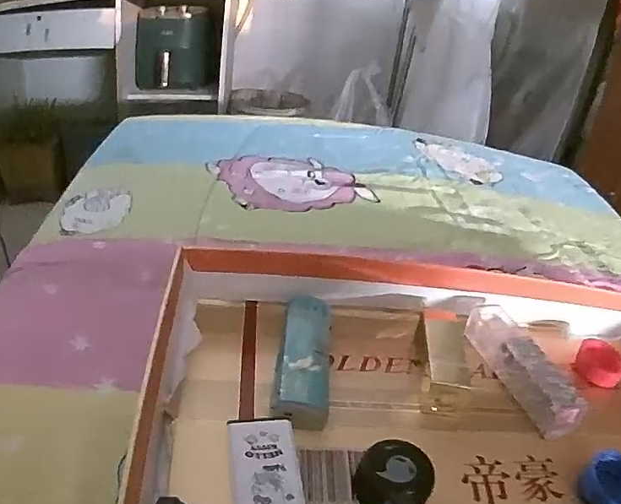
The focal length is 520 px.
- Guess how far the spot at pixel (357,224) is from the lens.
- 36.6 cm
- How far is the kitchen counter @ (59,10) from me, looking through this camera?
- 132.2 cm
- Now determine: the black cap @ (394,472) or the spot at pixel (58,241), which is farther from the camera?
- the spot at pixel (58,241)
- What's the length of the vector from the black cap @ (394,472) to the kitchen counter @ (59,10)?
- 161.9 cm
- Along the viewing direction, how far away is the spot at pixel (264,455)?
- 17.2 cm
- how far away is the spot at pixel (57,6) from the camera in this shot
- 133.3 cm
